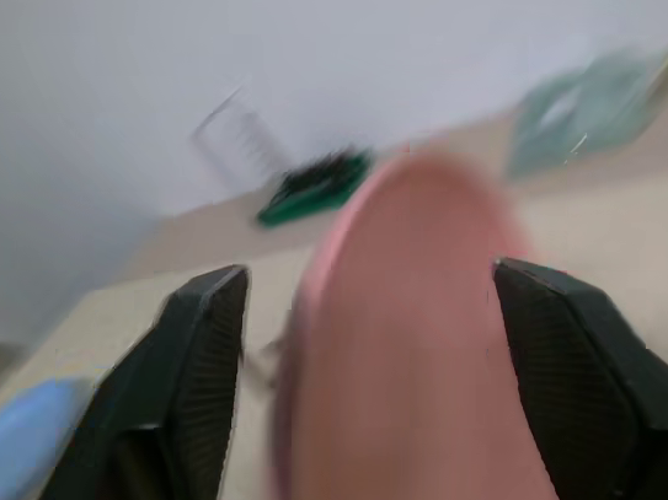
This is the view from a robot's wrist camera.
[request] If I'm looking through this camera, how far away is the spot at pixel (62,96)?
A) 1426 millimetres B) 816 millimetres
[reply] B
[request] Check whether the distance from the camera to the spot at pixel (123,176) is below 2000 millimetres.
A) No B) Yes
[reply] B
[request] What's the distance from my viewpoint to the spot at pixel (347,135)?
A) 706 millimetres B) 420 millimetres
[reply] A
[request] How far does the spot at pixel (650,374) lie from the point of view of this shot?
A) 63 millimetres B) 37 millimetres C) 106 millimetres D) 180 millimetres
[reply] A
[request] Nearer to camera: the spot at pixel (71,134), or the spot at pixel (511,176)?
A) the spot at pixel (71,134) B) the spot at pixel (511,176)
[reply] B
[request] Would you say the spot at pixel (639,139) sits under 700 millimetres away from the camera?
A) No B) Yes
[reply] B
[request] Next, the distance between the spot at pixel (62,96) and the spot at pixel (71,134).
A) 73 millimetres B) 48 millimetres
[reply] A
